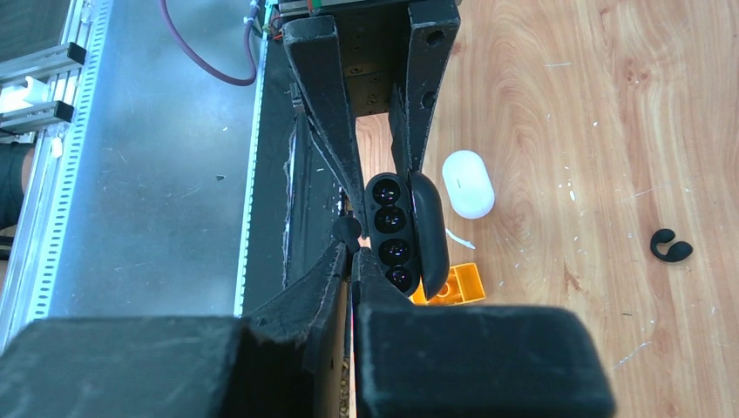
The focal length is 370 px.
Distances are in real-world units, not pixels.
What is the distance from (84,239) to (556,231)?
0.625 m

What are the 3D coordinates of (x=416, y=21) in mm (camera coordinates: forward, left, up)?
(146, -20, 73)

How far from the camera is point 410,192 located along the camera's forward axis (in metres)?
0.187

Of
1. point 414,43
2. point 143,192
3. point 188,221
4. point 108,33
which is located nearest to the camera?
point 414,43

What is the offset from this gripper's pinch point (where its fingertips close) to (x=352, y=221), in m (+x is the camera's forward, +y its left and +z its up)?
(0.006, 0.000, 0.012)

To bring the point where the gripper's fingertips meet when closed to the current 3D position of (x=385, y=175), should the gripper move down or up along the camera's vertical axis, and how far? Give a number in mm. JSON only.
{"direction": "up", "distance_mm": 34}

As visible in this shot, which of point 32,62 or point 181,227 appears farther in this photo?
point 32,62

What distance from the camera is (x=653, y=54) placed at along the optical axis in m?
0.333

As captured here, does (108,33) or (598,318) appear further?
(108,33)

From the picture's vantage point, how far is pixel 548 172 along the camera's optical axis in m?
0.343

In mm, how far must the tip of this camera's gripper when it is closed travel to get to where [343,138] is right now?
63

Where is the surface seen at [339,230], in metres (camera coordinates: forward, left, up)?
(0.152, 0.011, -0.009)

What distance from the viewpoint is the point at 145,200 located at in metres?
0.518

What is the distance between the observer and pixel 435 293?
0.581 feet

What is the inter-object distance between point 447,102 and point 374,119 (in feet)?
0.269

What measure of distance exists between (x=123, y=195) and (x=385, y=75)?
500 mm

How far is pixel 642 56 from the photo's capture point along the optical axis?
1.101 feet

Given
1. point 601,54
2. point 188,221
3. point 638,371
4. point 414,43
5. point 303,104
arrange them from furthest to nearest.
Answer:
point 188,221 > point 601,54 > point 638,371 > point 303,104 > point 414,43

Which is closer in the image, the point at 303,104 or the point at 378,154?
the point at 303,104

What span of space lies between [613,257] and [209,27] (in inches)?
23.09

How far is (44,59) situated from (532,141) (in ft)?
2.666

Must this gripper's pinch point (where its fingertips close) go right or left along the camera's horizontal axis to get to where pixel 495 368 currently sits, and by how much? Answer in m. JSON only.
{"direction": "right", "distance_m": 0.017}

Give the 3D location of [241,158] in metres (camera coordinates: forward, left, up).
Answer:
(0.473, 0.157, 0.062)

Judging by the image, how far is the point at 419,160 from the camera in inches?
7.75

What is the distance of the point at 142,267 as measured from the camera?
49.3 centimetres

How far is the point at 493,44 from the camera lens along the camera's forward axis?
0.389 meters

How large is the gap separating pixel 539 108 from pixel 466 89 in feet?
0.246
